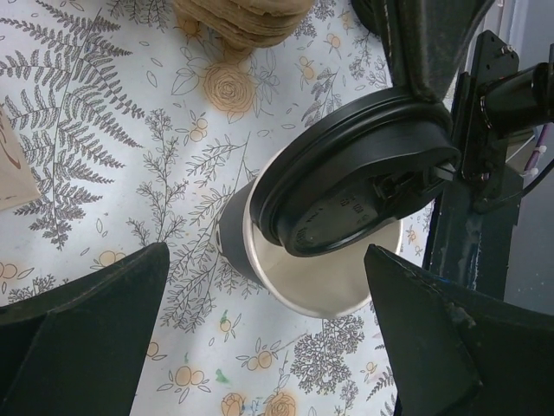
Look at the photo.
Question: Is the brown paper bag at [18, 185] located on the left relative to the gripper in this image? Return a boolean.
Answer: true

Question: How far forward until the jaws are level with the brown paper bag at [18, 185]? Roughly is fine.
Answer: It's 4 cm.

